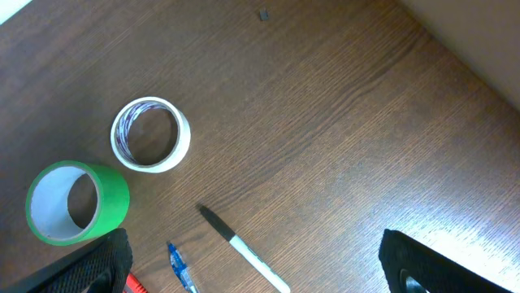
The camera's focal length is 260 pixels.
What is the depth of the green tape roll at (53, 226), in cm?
27.0
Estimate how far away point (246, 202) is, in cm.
31.2
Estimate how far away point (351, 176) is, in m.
0.307
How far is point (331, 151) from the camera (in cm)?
31.3
